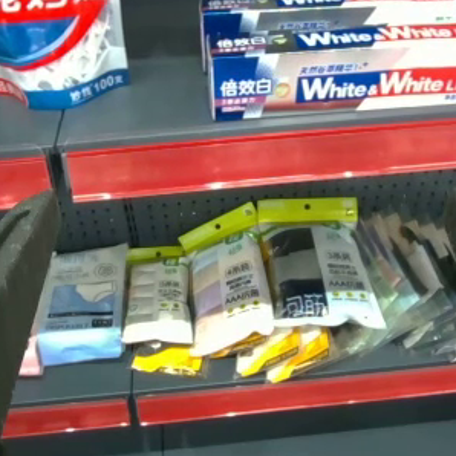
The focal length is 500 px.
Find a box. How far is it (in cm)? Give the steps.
Position in the image: (416, 65)
Endpoints: (355, 28), (361, 109)
Apparent span = √((361 - 355)² + (109 - 28)²) = 81 px
Real span ≈ 6.2 cm
Depth = focal length × real span / apparent span = 500 × 6.2 / 81 = 38.3 cm
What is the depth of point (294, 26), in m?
0.43
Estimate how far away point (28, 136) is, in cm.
40.3
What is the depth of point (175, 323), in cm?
73.1
